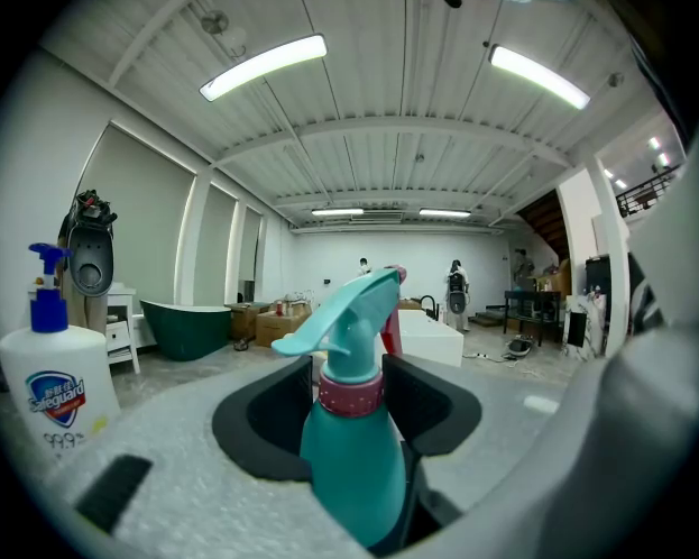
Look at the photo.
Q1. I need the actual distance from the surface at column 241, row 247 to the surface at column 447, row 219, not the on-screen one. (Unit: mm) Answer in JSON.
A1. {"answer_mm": 5162}

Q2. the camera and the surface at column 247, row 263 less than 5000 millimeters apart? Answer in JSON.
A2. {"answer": true}

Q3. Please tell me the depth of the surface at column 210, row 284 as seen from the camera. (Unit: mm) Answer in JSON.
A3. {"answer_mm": 2395}

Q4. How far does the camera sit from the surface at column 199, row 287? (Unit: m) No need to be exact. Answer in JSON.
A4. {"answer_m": 2.16}

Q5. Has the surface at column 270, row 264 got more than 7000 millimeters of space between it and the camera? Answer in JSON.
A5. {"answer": false}

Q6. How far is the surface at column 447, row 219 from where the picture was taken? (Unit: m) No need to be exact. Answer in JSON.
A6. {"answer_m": 4.17}

